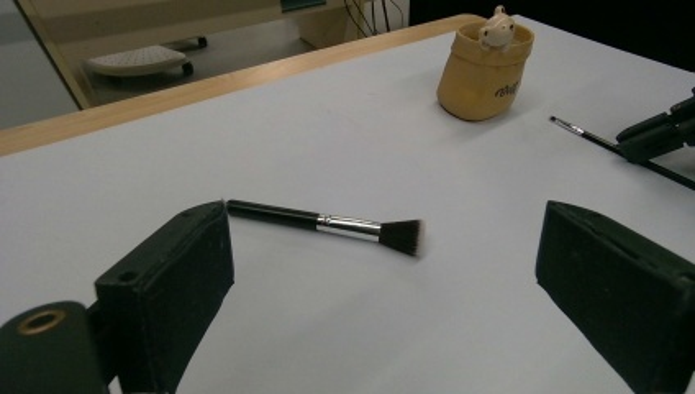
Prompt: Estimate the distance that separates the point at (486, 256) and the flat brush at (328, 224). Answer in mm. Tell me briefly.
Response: About 112 mm apart.

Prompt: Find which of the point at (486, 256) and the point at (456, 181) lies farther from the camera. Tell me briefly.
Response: It would be the point at (456, 181).

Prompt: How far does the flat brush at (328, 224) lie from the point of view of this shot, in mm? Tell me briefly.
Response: It's about 257 mm away.

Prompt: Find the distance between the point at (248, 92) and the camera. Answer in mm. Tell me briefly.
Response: Somewhere near 413 mm.

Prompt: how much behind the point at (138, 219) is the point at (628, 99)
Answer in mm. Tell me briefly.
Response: Something like 137 mm.

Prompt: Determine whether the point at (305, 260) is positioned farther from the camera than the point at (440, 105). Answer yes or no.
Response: No.

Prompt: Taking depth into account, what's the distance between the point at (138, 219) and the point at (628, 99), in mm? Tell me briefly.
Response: Approximately 519 mm.

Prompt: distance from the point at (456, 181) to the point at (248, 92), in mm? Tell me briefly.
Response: Just about 259 mm.

